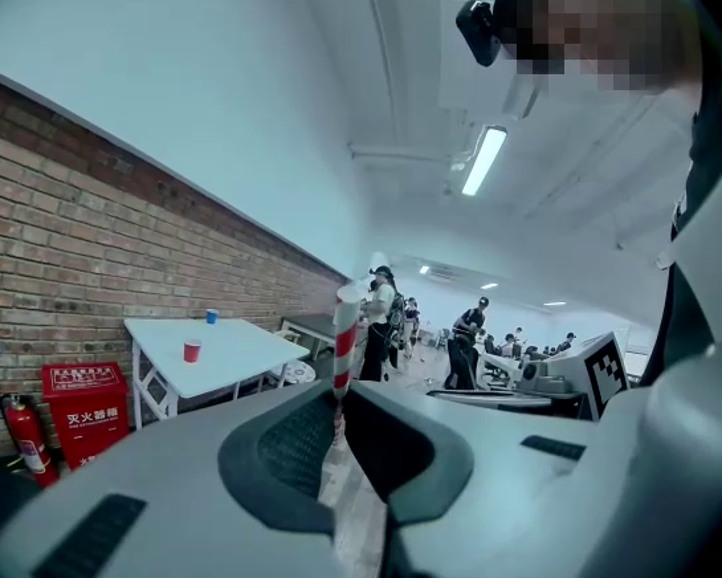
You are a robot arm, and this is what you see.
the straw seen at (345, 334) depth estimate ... 7.9 centimeters.
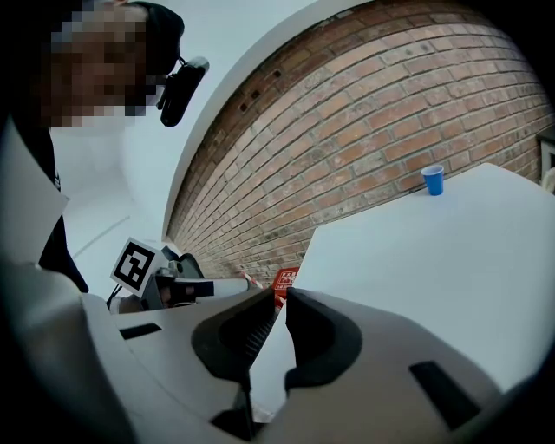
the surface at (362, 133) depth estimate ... 35.8 centimeters.
